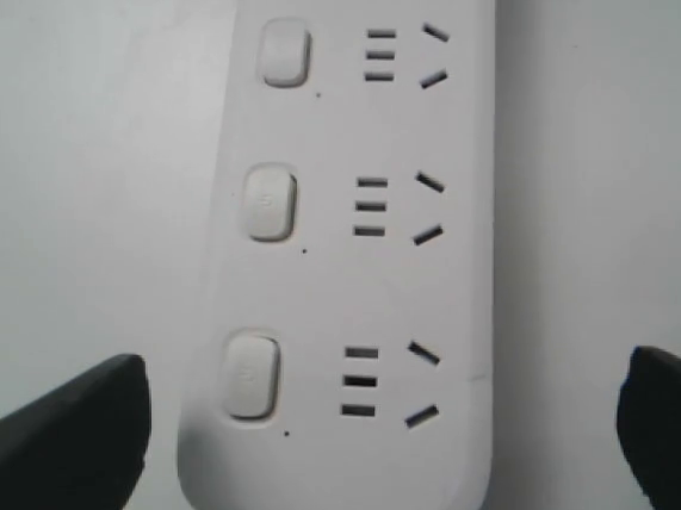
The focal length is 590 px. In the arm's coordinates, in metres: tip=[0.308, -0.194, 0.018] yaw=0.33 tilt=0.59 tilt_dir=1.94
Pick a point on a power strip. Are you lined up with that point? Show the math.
Power strip: at (358, 275)
Spot straight below the gripper: (387, 415)
Error right in the picture ≈ -0.006 m
Error up in the picture ≈ 0.029 m
Picture right, in the arm's axes = (cos(yaw), sin(yaw)) = (cos(0.33), sin(0.33)) = (0.946, 0.324)
Picture up, in the arm's axes = (-sin(yaw), cos(yaw)) = (-0.324, 0.946)
Move = error right · picture right + error up · picture up = -0.006 · (0.946, 0.324) + 0.029 · (-0.324, 0.946) = (-0.015, 0.025) m
New position = tip + move = (0.308, -0.194) + (-0.015, 0.025) = (0.293, -0.169) m
Length of the move = √((-0.015)² + 0.025²) = 0.029 m
Lined up (within 0.02 m)? 0.029 ≥ 0.02, so no
